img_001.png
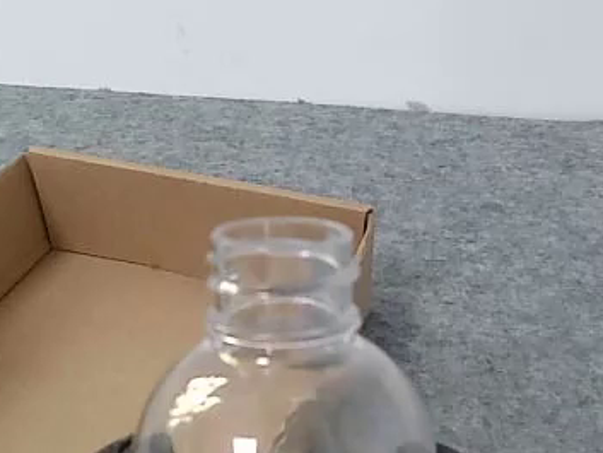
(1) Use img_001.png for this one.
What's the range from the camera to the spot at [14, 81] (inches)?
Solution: 20.0 in
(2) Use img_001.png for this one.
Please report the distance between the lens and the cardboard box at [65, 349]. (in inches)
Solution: 12.0 in
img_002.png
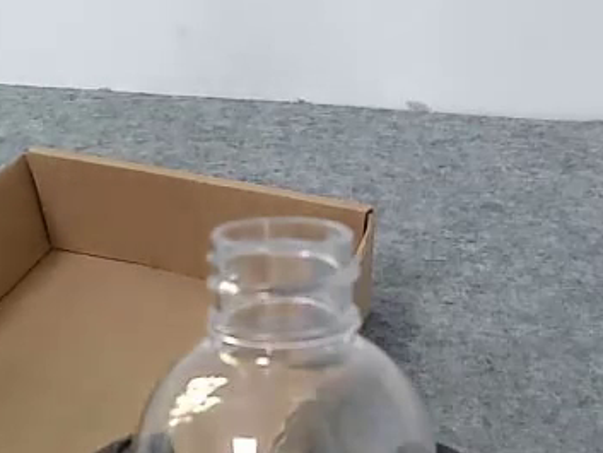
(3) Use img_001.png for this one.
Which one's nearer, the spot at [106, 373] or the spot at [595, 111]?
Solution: the spot at [106, 373]
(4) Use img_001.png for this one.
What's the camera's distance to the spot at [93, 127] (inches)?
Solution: 17.9 in
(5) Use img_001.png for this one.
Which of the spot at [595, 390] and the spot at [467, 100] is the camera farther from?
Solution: the spot at [467, 100]
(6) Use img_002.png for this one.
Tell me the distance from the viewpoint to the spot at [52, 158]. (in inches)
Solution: 12.7 in
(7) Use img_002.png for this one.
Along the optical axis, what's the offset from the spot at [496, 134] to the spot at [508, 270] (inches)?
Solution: -3.6 in
